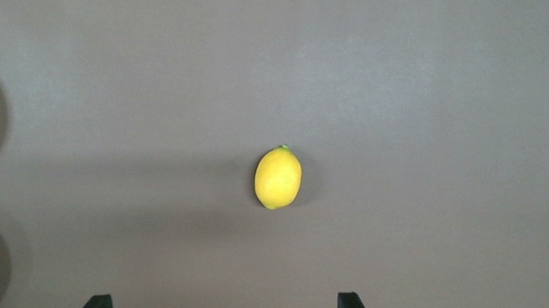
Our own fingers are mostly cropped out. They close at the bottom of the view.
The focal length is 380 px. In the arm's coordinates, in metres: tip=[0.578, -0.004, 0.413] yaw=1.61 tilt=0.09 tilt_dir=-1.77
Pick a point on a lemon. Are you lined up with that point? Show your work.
Lemon: pixel (279, 172)
Going straight down, the gripper lands at: (265, 178)
Error right in the picture ≈ 0.019 m
Error up in the picture ≈ 0.009 m
Picture right, in the arm's axes = (cos(yaw), sin(yaw)) = (cos(1.61), sin(1.61)) = (-0.039, 0.999)
Picture up, in the arm's axes = (-sin(yaw), cos(yaw)) = (-0.999, -0.039)
Move = error right × picture right + error up × picture up = 0.019 × (-0.039, 0.999) + 0.009 × (-0.999, -0.039) = (-0.010, 0.019) m
Goal = tip + move = (0.578, -0.004) + (-0.010, 0.019) = (0.568, 0.015) m
Distance to move = √((-0.010)² + 0.019²) = 0.021 m
Lined up (within 0.02 m)? 0.021 ≥ 0.02, so no
